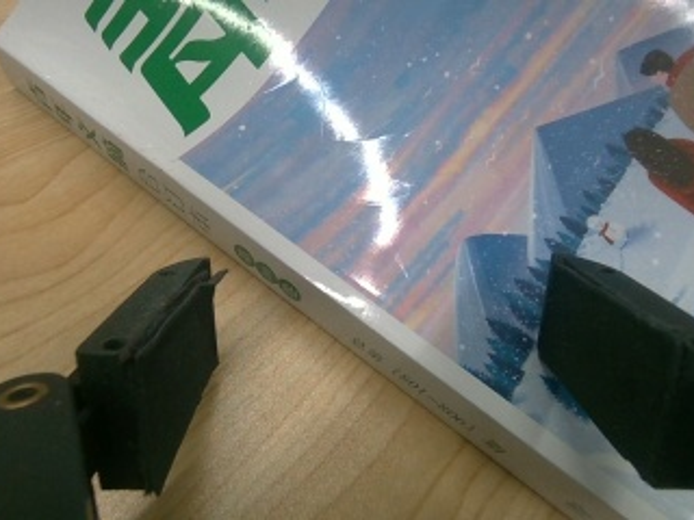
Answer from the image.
- Can you see whether the spot at 640,135 or the spot at 363,295 is farther from the camera?
- The spot at 640,135.
- Find the distance between the spot at 428,449 and the camera. Report lengths in cm.
- Approximately 10.4 centimetres.
- Taking 9 centimetres as the threshold, is the spot at 664,120 beyond it from the camera?
- Yes.
- What's the camera depth reading for the spot at 430,40 (cm)?
- Approximately 12.6 centimetres.
- When you look at this picture and think about how far things are from the camera, which would you say is nearer, the spot at 684,447 or the spot at 515,189?
- The spot at 684,447.
- Give me the direct distance from the spot at 428,449 to the spot at 515,189. Report lengths in cm.
- Approximately 6.3 centimetres.
- Distance of the spot at 430,40 relative to the spot at 684,447 (cm)?
- Approximately 10.7 centimetres.
